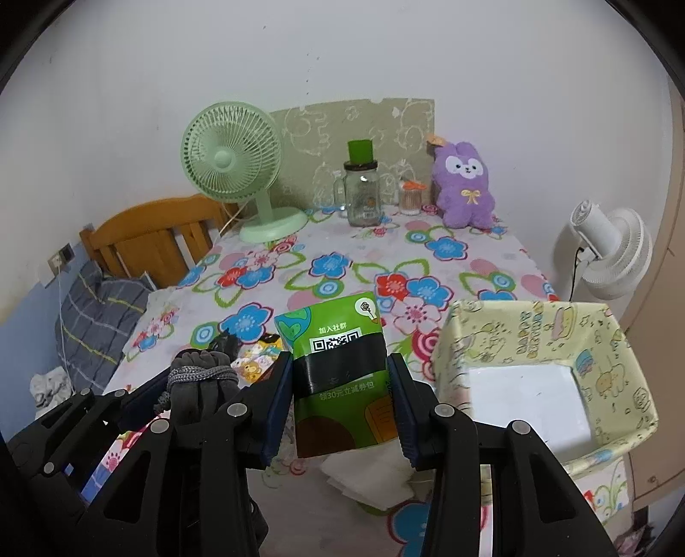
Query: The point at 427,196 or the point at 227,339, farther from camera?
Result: point at 427,196
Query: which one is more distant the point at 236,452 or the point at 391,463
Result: point at 391,463
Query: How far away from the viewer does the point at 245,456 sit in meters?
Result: 0.063
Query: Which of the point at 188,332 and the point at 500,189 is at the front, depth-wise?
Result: point at 188,332
